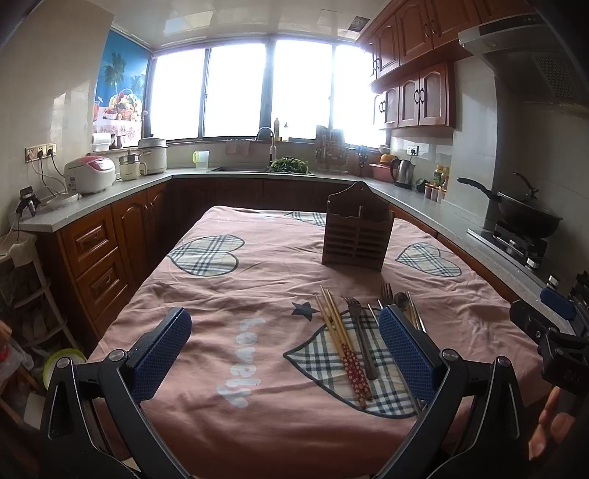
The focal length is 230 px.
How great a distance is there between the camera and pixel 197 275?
16.50 inches

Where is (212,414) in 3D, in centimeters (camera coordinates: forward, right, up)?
(17.3, -7.1, -17.4)

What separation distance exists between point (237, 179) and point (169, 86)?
161.5 cm

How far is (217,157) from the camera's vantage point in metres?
2.001

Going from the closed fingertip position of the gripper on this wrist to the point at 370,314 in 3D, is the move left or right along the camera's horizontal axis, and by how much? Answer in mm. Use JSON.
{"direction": "right", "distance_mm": 145}

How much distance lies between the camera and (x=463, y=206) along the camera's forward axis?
2.871 ft

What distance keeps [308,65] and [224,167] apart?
1.409 meters

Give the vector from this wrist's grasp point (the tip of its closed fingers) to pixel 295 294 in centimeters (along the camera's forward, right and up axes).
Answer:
(25.6, 2.0, -5.7)

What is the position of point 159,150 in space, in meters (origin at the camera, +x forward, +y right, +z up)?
(1.525, -0.993, 0.731)

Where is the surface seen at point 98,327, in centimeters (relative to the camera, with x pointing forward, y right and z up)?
(76.9, -89.4, -41.6)

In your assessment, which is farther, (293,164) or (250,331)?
(293,164)

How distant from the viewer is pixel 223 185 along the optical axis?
1.566m

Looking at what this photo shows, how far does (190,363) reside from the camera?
0.236 meters

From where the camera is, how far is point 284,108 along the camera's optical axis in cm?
202.7

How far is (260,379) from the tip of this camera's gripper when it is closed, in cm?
15.7

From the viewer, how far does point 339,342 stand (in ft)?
0.948

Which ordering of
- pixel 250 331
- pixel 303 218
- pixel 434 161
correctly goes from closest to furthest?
pixel 250 331 → pixel 303 218 → pixel 434 161

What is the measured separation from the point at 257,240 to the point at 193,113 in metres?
2.137

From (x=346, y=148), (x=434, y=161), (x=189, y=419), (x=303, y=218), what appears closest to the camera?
(x=189, y=419)

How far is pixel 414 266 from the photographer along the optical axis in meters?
0.504

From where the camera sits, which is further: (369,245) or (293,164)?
(293,164)

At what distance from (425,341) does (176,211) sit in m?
1.822

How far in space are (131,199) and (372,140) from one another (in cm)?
223.1

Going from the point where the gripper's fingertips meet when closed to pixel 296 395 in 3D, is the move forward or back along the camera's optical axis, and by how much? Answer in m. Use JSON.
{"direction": "forward", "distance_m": 0.075}

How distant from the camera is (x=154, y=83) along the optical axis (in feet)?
5.855

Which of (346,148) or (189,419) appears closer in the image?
(189,419)

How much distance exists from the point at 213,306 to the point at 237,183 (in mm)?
1344
